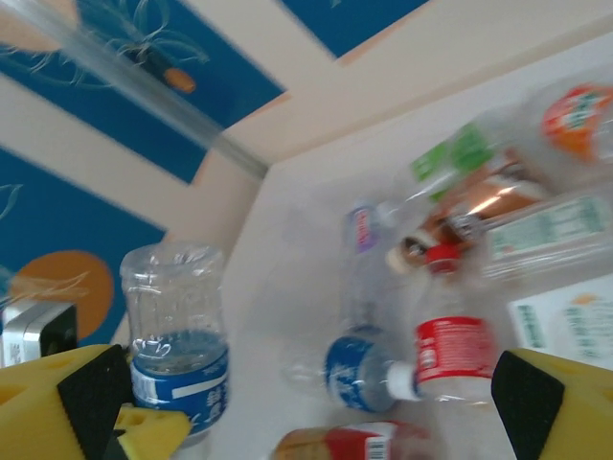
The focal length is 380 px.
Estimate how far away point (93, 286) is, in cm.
68.9
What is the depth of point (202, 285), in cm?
25.0
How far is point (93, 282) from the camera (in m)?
0.689
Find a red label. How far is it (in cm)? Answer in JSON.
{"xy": [454, 344], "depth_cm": 27.6}
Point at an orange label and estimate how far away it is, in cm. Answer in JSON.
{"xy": [571, 120], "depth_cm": 29.6}
